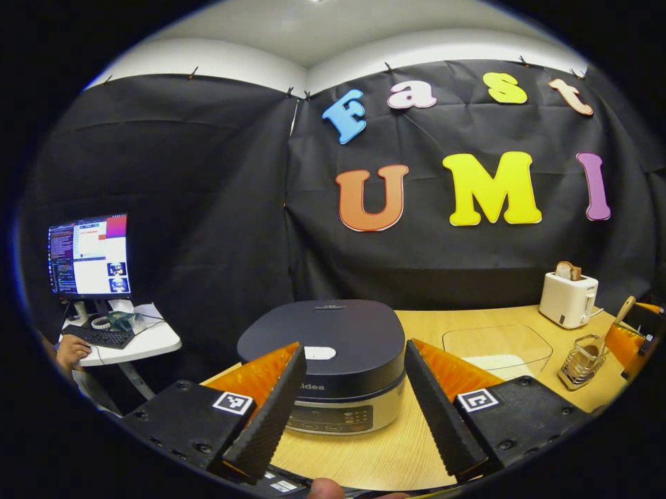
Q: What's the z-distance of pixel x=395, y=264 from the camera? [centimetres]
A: Roughly 74 cm.
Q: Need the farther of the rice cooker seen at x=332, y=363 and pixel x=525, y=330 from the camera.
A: It would be pixel x=525, y=330.
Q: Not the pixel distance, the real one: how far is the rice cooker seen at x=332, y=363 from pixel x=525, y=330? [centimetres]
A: Just about 58 cm.
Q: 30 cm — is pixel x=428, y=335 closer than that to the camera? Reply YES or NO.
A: NO.
